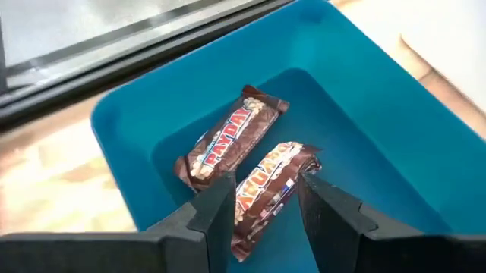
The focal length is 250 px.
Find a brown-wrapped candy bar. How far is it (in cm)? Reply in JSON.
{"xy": [225, 145], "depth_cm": 18.7}
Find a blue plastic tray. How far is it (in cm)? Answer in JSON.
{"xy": [402, 156], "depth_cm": 18.8}
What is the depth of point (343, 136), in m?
0.211
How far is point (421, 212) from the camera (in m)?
0.186
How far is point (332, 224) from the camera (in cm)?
7.3
